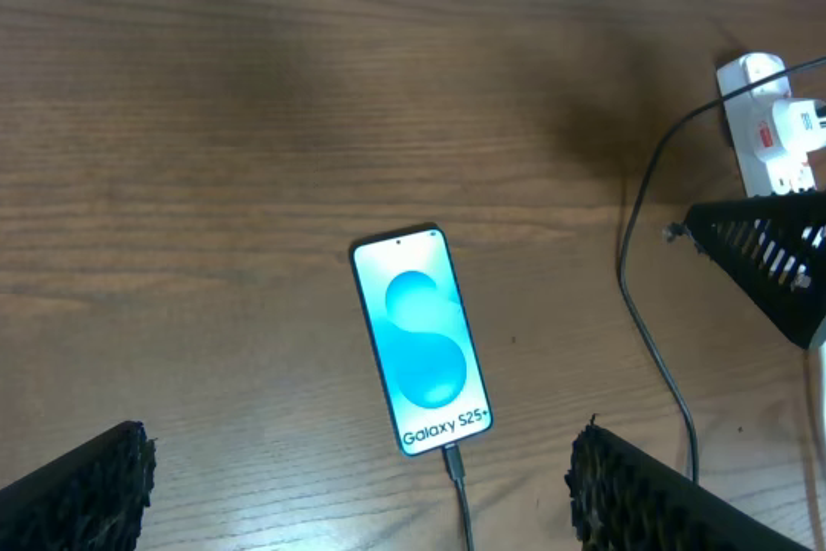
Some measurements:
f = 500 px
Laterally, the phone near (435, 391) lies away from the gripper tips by 5.1 cm to the right.
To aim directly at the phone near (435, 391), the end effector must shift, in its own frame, down.
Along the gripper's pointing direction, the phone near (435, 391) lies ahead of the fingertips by 22.0 cm.
